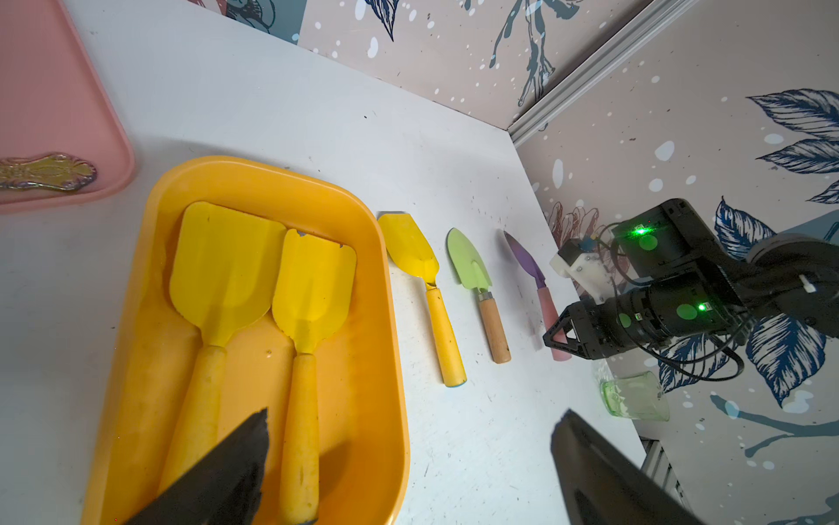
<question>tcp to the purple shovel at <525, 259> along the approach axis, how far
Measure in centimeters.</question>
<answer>38.2 centimeters.</answer>
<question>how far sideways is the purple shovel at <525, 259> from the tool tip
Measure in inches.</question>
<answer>7.5 inches right.</answer>
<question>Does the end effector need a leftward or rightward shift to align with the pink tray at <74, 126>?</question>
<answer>Left.</answer>
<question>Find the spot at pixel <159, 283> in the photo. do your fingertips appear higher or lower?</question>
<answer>Lower.</answer>
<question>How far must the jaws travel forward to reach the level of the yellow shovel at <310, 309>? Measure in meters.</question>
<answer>0.148 meters.</answer>
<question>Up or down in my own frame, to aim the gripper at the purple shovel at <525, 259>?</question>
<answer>Down.</answer>
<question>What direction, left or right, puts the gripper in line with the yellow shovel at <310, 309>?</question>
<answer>Left.</answer>
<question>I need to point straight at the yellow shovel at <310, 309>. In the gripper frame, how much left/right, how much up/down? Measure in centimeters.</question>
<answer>9.1 centimeters left; 6.6 centimeters down.</answer>
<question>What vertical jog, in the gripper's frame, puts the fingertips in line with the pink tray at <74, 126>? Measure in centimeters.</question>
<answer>7.1 centimeters up.</answer>
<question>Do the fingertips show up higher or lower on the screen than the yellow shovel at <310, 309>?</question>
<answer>Lower.</answer>
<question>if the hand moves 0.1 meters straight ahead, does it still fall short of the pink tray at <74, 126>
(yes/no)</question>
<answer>Yes.</answer>
